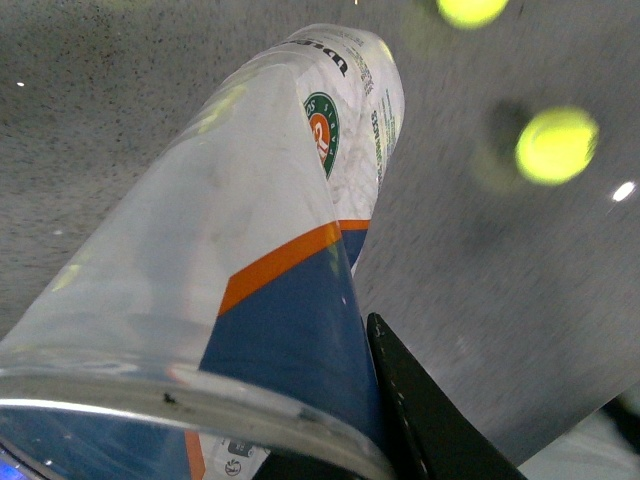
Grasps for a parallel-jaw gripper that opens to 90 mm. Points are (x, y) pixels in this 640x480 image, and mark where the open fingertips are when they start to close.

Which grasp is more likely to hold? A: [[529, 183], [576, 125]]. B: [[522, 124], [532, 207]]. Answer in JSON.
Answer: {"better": "A", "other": "slips"}

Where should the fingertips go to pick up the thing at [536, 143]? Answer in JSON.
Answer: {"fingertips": [[536, 106], [557, 190]]}

